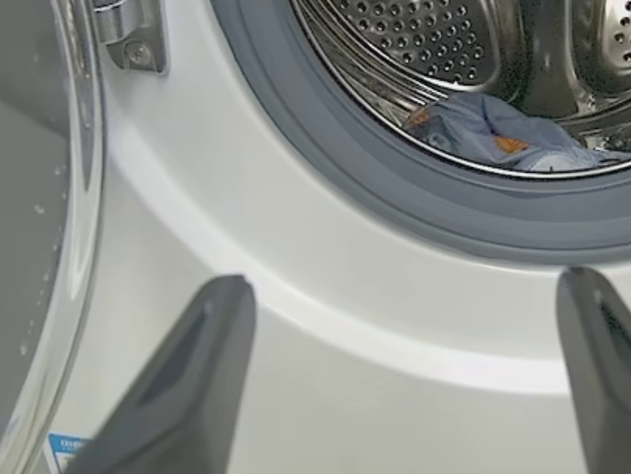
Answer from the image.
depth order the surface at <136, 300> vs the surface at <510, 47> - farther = surface at <510, 47>
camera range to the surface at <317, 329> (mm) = 434
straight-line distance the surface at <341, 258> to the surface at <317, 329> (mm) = 42
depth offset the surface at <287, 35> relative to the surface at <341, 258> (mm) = -57
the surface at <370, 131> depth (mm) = 408
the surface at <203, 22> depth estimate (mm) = 367
